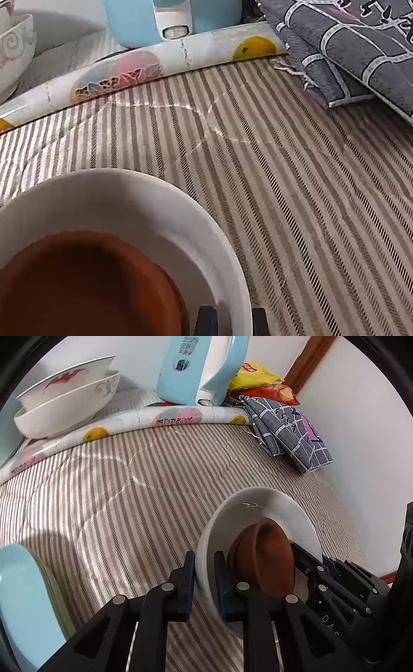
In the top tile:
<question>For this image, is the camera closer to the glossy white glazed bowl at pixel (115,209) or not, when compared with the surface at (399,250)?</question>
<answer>yes</answer>
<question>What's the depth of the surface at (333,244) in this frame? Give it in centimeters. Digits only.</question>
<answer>17</answer>
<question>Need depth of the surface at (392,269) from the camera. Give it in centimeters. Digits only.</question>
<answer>15</answer>
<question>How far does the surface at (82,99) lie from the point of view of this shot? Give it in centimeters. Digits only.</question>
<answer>28</answer>
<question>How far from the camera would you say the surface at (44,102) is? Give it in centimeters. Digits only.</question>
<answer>27</answer>
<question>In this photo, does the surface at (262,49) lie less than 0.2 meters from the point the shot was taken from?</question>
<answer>no</answer>
